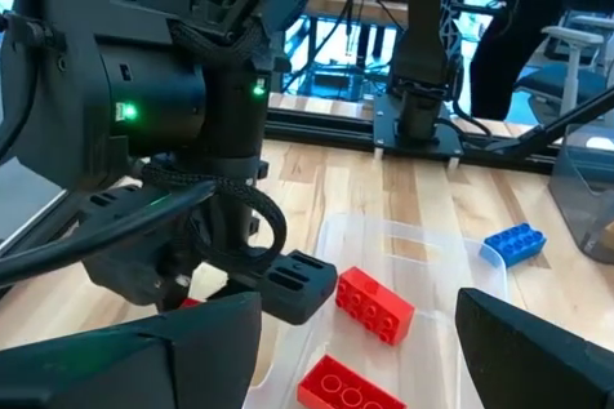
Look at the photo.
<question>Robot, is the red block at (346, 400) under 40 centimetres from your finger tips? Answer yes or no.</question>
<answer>Yes</answer>
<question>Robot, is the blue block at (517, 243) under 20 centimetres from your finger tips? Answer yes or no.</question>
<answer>No</answer>
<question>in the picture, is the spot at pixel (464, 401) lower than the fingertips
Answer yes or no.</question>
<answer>Yes</answer>
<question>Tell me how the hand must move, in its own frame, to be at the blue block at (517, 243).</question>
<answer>Right: 19.4 centimetres; down: 9.9 centimetres; forward: 31.0 centimetres</answer>
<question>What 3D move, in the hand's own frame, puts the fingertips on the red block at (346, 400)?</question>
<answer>Right: 0.6 centimetres; down: 14.0 centimetres; forward: 12.4 centimetres</answer>
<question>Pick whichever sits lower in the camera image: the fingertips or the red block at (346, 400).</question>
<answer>The red block at (346, 400)</answer>
